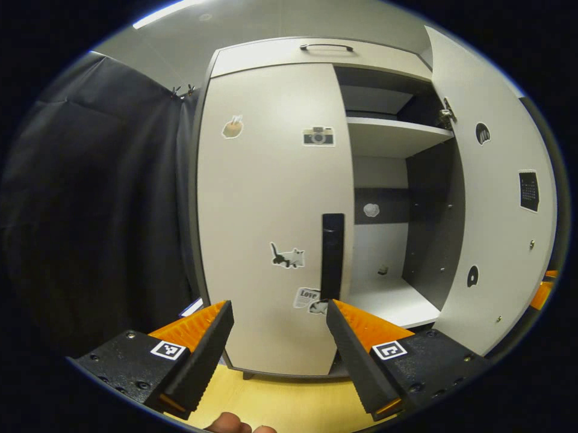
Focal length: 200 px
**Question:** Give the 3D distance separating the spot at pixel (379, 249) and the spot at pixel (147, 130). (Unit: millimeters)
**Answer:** 1018 millimeters.

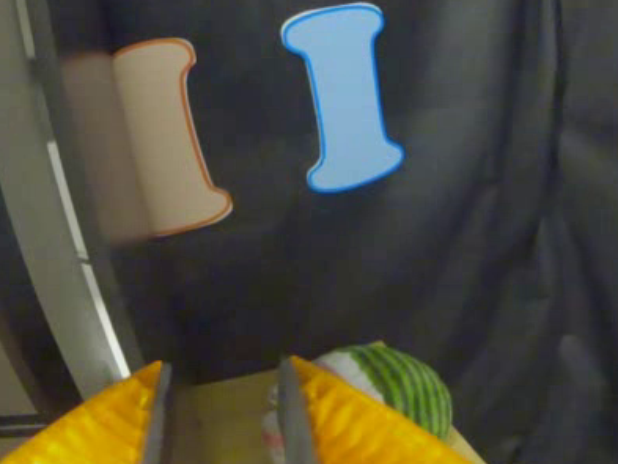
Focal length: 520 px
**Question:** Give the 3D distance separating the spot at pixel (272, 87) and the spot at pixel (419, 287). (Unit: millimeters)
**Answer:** 376 millimeters.

